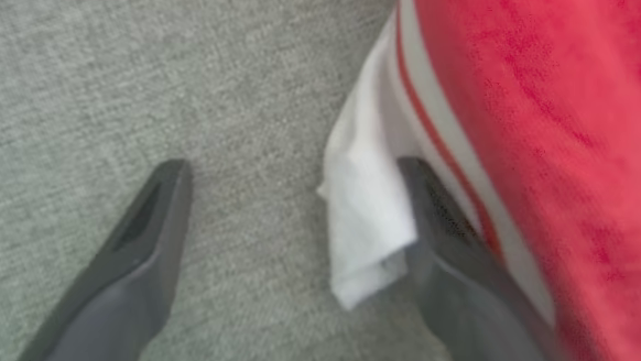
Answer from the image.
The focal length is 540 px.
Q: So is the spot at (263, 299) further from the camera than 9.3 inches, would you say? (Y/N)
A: N.
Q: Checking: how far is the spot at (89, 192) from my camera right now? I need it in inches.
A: 3.5 inches.
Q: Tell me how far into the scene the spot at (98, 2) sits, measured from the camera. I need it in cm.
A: 9.2 centimetres.
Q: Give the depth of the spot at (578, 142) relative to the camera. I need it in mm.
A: 75 millimetres.
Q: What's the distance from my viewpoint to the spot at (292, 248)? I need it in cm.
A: 9.8 centimetres.
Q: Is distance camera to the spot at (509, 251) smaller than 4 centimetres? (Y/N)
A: N.
